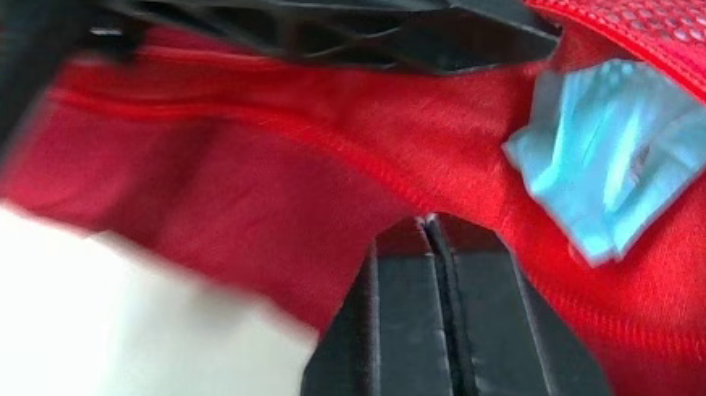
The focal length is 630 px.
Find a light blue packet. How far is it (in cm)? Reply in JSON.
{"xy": [616, 146], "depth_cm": 12.2}
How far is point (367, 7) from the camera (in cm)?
10.3
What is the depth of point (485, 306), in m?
0.07
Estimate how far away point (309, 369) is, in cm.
6.3
